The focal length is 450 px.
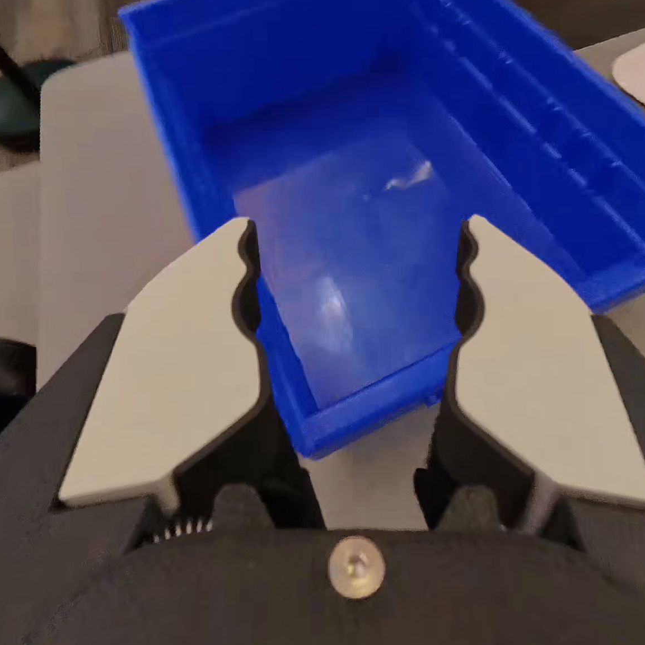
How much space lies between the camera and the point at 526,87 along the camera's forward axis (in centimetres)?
23.8

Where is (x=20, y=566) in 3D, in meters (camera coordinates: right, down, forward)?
(-0.034, 0.027, 0.061)

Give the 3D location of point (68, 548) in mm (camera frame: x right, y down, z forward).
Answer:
(-30, 26, 62)

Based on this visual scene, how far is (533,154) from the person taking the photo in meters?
0.258

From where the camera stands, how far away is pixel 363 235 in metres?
0.304

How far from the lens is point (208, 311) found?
0.092 metres

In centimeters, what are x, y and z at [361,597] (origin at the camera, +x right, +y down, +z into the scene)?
(0.5, 2.8, 5.3)

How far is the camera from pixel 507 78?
24.9 cm

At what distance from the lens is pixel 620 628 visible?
0.156ft

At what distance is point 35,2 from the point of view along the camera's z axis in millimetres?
1810

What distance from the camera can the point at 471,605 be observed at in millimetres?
50

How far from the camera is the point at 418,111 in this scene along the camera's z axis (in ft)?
1.095
